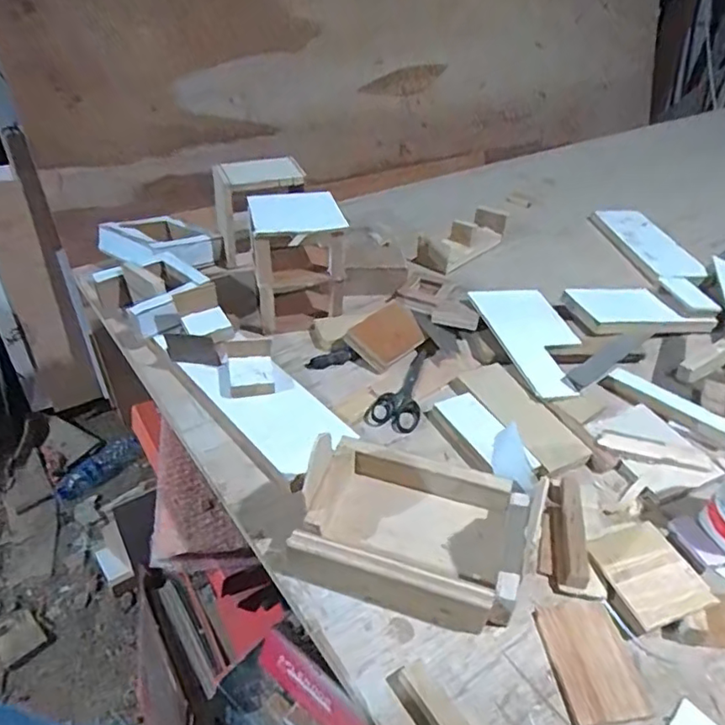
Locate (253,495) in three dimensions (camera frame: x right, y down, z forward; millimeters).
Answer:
(-111, 136, 579)

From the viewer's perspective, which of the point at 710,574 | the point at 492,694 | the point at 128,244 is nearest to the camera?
the point at 492,694

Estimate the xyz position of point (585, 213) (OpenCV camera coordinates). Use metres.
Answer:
(0.465, -0.311, 1.183)

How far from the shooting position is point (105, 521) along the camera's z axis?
1.425m

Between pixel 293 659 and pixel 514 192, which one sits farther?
pixel 514 192

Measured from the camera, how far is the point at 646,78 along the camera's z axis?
234.8 centimetres

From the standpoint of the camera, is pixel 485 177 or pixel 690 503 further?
pixel 485 177

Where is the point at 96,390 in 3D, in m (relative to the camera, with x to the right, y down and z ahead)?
(-0.798, 0.084, 1.703)

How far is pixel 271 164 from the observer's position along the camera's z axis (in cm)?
91.6

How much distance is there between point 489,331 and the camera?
2.576 ft

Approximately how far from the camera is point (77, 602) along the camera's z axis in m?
1.279

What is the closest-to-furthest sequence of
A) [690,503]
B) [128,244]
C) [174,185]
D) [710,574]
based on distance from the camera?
[710,574] → [690,503] → [128,244] → [174,185]

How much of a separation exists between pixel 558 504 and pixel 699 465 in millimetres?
166

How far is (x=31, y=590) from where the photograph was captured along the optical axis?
1.296 meters

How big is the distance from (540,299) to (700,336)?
231 mm

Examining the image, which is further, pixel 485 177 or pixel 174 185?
pixel 174 185

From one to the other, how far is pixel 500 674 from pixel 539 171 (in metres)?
1.081

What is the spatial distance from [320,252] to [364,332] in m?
0.161

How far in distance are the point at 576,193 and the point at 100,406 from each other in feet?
4.705

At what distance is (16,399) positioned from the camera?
1.693 metres

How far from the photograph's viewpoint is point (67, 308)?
1.622 m

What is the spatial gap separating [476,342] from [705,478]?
30.9 centimetres

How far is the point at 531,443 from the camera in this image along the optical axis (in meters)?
0.616
